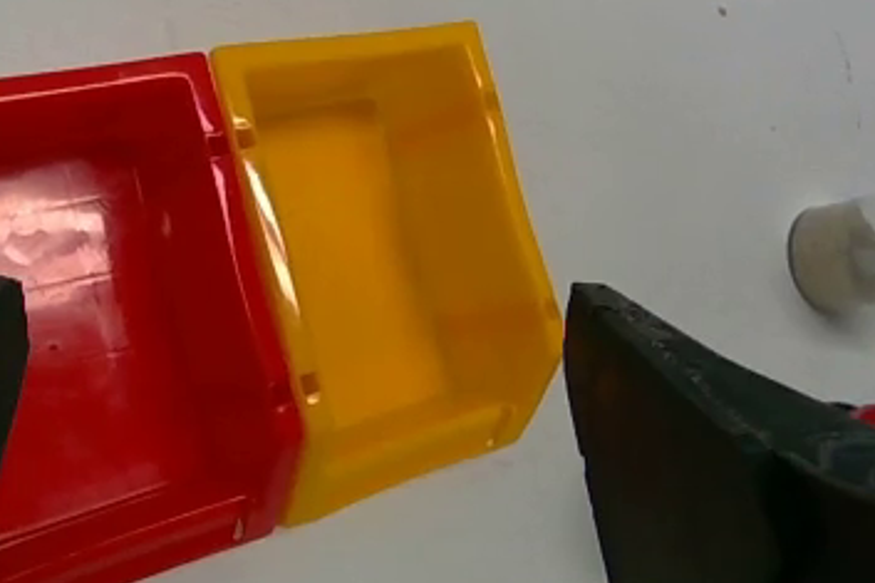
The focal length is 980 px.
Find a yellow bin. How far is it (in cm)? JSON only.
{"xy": [402, 261], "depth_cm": 45.1}
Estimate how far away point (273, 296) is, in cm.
33.6
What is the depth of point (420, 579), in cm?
42.8
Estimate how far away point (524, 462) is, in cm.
46.3
